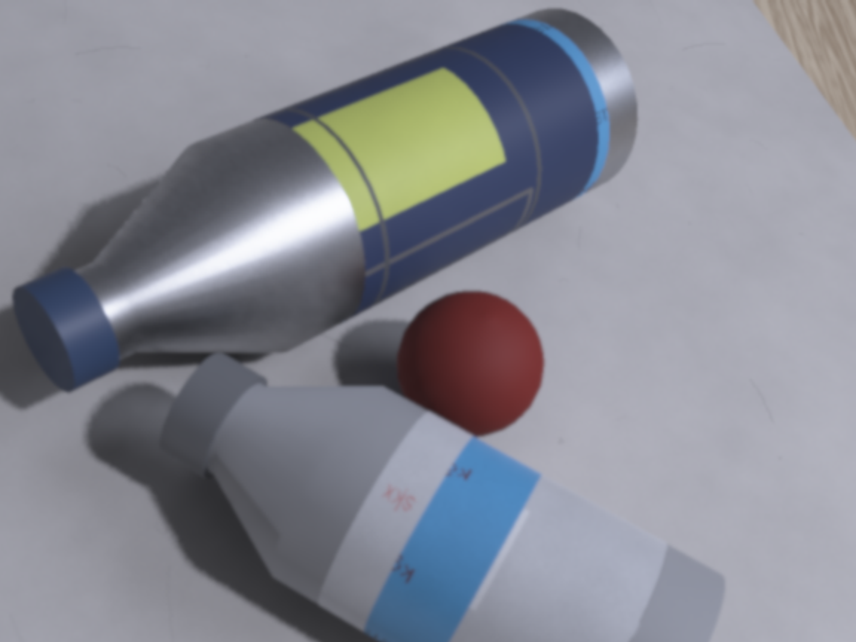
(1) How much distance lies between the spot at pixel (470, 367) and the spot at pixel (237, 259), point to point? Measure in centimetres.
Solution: 7
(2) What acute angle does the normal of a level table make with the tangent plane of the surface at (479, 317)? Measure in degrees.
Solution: 82
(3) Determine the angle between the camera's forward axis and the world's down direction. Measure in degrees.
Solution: 43
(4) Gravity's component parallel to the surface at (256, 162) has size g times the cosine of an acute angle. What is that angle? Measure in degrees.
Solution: 89
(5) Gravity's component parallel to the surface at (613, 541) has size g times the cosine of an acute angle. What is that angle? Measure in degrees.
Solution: 74
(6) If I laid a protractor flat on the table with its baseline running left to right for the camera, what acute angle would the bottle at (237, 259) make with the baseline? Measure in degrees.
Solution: 42
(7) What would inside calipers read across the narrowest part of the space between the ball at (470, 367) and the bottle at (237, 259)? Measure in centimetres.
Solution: 1
